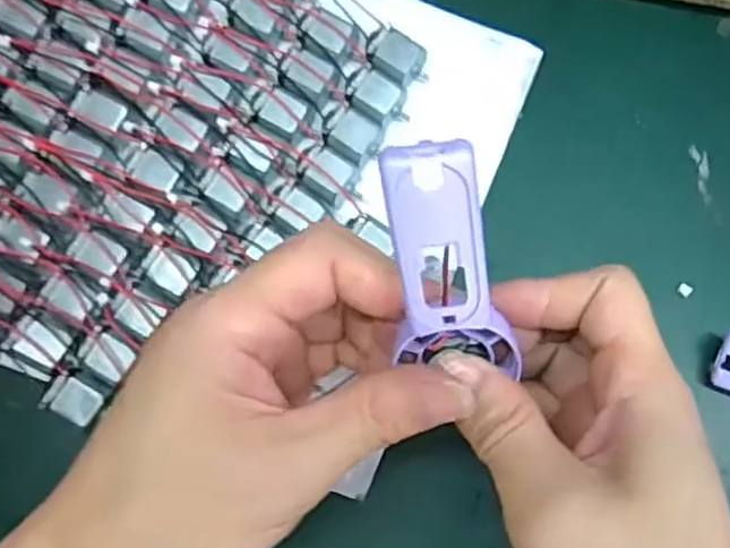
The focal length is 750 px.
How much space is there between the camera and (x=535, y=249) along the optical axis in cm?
32.5

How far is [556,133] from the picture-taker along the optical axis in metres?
0.327

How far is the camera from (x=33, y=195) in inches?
12.82

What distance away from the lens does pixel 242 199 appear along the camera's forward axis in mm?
320

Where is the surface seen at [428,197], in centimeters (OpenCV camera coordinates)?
(1.7, -1.9, 19.2)

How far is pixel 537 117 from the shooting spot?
0.328m

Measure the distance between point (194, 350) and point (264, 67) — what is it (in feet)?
0.516

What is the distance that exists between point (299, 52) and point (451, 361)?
0.170 metres

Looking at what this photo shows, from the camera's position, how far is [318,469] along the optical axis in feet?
0.697

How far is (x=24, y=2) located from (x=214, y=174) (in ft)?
0.348

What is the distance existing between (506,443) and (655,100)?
0.194 m

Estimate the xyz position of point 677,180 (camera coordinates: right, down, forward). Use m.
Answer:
(0.140, -0.042, 0.315)

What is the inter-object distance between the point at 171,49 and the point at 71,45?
0.039m

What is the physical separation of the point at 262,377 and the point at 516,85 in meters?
0.186

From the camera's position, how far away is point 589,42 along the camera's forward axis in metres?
0.330

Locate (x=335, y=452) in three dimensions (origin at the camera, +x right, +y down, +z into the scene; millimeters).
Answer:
(-7, 50, 213)

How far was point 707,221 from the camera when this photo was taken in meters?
0.310

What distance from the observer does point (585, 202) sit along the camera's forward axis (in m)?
0.323
